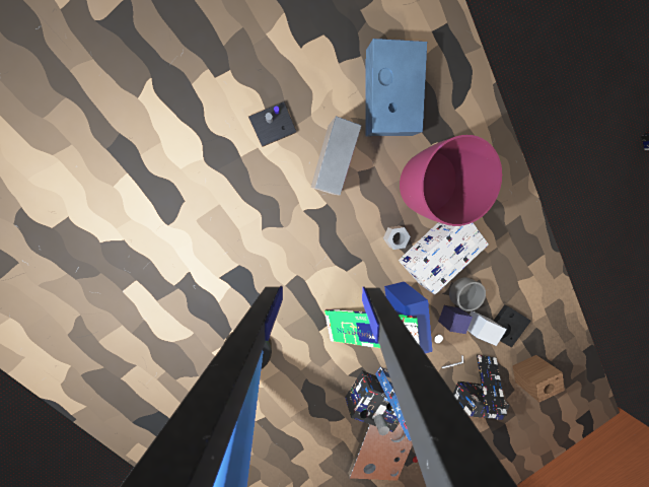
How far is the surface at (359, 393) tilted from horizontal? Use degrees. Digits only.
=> 89
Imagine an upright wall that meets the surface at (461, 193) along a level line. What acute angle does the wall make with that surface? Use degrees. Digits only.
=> 9
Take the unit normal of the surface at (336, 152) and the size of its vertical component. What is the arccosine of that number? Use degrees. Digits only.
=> 0
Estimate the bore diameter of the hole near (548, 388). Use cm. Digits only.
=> 3
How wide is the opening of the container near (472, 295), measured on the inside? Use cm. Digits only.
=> 6
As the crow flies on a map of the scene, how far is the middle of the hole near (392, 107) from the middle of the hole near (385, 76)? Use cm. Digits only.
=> 4
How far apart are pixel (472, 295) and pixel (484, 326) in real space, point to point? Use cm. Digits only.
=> 6
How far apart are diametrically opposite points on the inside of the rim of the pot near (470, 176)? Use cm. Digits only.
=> 13
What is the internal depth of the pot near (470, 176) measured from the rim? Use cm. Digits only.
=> 9
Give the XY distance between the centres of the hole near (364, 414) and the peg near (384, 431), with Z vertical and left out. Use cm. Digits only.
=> 3
